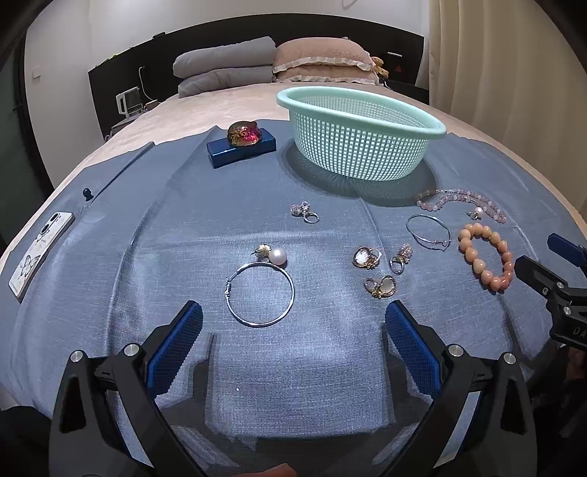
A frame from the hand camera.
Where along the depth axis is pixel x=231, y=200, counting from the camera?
That's 21.1 centimetres.

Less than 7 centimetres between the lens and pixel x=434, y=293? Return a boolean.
false

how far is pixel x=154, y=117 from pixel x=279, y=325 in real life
~92.8 centimetres

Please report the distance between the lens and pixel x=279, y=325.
Around 12.7 centimetres.

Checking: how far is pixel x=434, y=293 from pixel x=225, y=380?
~14.8 centimetres

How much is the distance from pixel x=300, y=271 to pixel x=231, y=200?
About 10.6 centimetres.

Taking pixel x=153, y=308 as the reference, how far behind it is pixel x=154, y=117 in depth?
54.4 centimetres behind.

